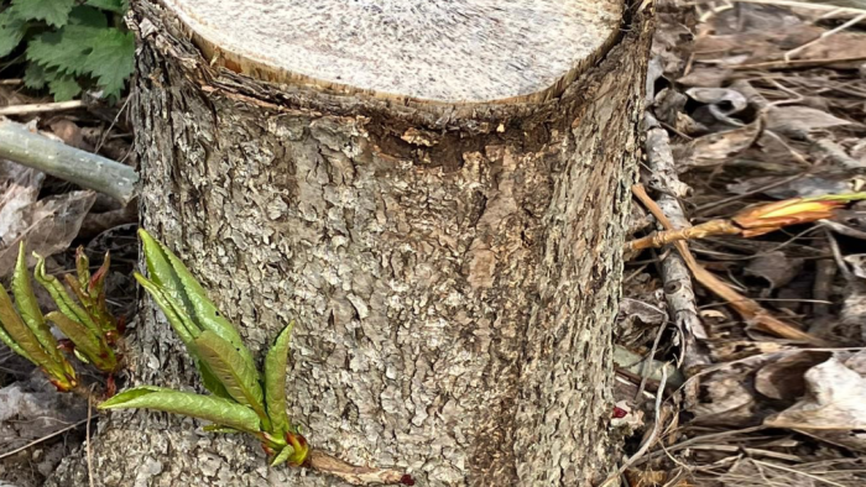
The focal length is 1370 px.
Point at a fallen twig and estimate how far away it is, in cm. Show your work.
Position in the image: (728, 291)
Opposite edges: (634, 192), (827, 345)
Span in the image = √((827 − 634)² + (345 − 192)²) = 246 px
Actual span ≈ 10.3 cm
Depth = focal length × actual span ÷ span in the image = 1370 × 10.3 ÷ 246 = 57.4 cm
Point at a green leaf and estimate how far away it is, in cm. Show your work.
Position in the image: (187, 407)
Opposite edges: (99, 404), (259, 420)
Span in the image = √((259 − 99)² + (420 − 404)²) = 161 px
Actual span ≈ 5.0 cm
Depth = focal length × actual span ÷ span in the image = 1370 × 5.0 ÷ 161 = 42.5 cm
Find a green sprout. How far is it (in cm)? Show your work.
Position in the image: (215, 364)
Opposite edges: (139, 230), (290, 462)
Span in the image = √((290 − 139)² + (462 − 230)²) = 277 px
Actual span ≈ 8.7 cm
Depth = focal length × actual span ÷ span in the image = 1370 × 8.7 ÷ 277 = 43.0 cm
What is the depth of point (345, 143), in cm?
40.3
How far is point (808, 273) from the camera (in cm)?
58.5
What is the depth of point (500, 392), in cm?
45.1
